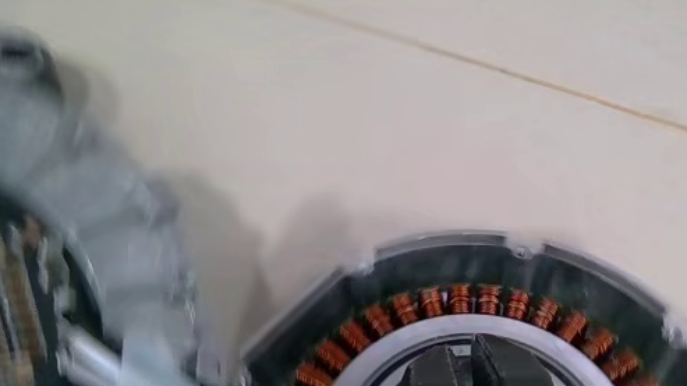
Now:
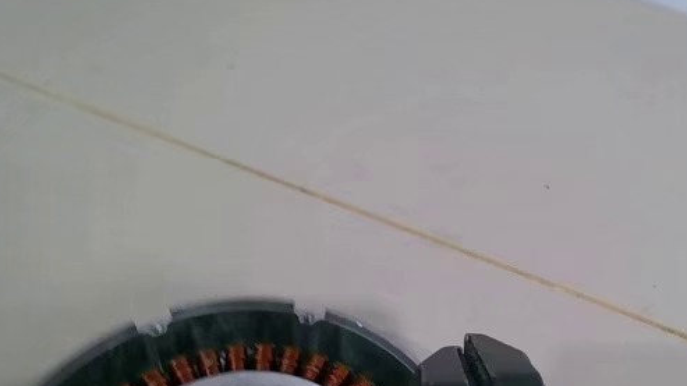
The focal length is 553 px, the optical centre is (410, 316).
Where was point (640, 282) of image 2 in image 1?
out of view
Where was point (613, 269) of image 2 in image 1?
out of view
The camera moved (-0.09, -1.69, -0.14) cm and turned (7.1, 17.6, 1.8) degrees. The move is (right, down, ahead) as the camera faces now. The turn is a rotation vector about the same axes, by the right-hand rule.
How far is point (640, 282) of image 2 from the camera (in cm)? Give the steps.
In image 1: out of view, so can't triangulate
Estimated depth ≈ 19.1 cm
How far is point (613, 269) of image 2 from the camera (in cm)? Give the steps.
In image 1: out of view, so can't triangulate
Estimated depth ≈ 19.3 cm
